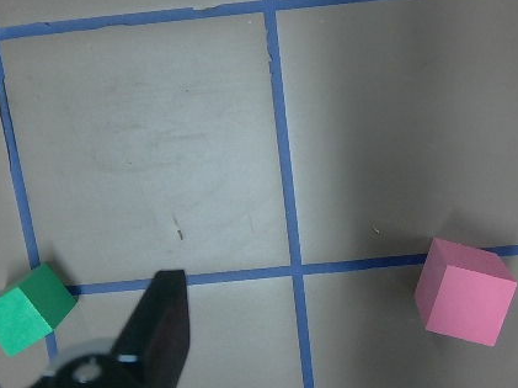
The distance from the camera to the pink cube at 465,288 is 0.456 metres.
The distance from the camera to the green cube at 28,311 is 0.474 metres.
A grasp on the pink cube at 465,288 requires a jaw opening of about 0.076 metres.
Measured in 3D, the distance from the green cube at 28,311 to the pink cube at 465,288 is 0.357 metres.
